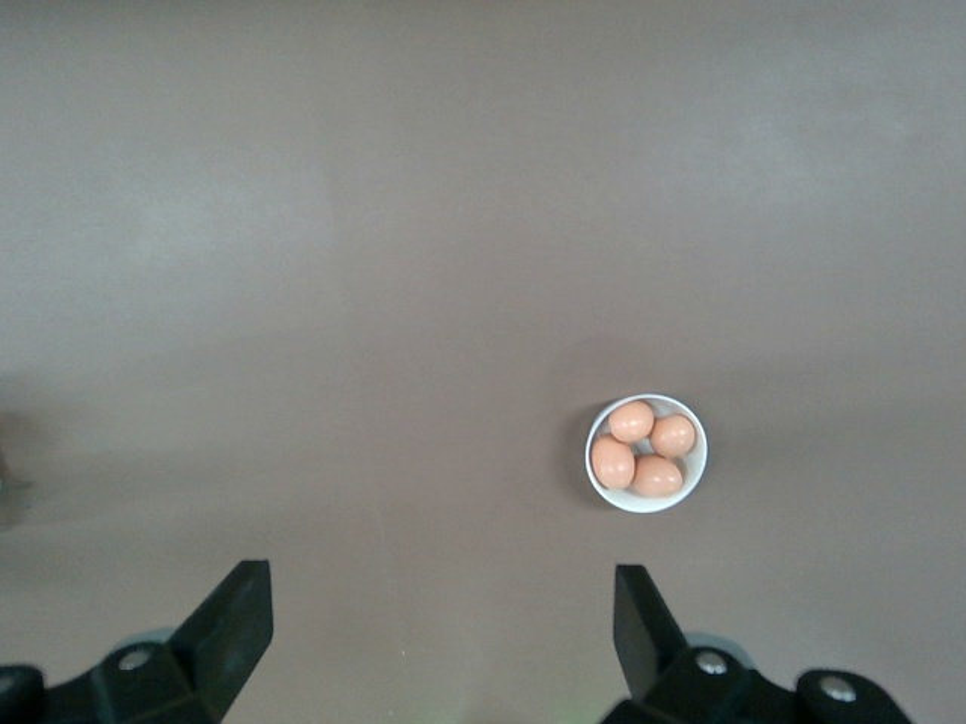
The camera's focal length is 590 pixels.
The egg near <612, 459> is located 42.6 centimetres from the end effector's fingertips.
